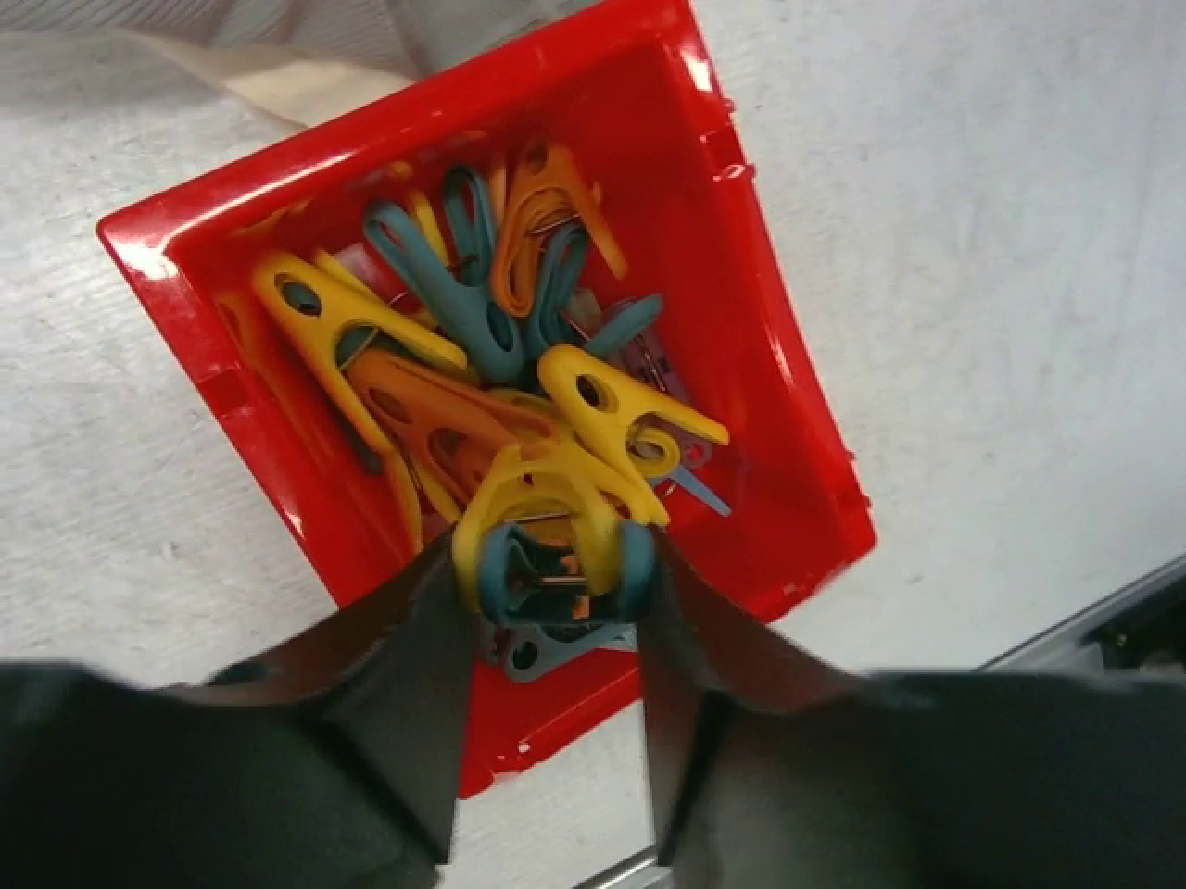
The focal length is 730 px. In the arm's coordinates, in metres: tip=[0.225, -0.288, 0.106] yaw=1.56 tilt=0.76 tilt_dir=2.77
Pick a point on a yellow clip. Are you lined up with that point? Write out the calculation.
Yellow clip: at (603, 399)
Spot straight below the gripper: (564, 536)
Offset right in the picture: about 0.025 m
Offset up in the picture: about 0.022 m
Picture right, in the arm's axes = (cos(yaw), sin(yaw)) = (cos(1.56), sin(1.56)) = (0.011, 1.000)
Picture up, in the arm's axes = (-sin(yaw), cos(yaw)) = (-1.000, 0.011)
Move = offset right * picture right + offset up * picture up = 0.025 * (0.011, 1.000) + 0.022 * (-1.000, 0.011) = (-0.022, 0.025) m
New position = tip + move = (0.225, -0.288) + (-0.022, 0.025) = (0.203, -0.263) m
Distance to move = sqrt((-0.022)^2 + 0.025^2) = 0.033 m
Lined up (within 0.02 m)? 0.033 >= 0.02, so no
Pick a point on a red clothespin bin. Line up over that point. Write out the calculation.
Red clothespin bin: at (616, 82)
Spot straight below the gripper: (564, 536)
Offset right in the picture: about 0.018 m
Offset up in the picture: about 0.095 m
Picture right, in the arm's axes = (cos(yaw), sin(yaw)) = (cos(1.56), sin(1.56)) = (0.011, 1.000)
Picture up, in the arm's axes = (-sin(yaw), cos(yaw)) = (-1.000, 0.011)
Move = offset right * picture right + offset up * picture up = 0.018 * (0.011, 1.000) + 0.095 * (-1.000, 0.011) = (-0.095, 0.019) m
New position = tip + move = (0.225, -0.288) + (-0.095, 0.019) = (0.130, -0.269) m
Distance to move = sqrt((-0.095)^2 + 0.019^2) = 0.097 m
Lined up before moving (within 0.02 m)? 0.097 >= 0.02, so no
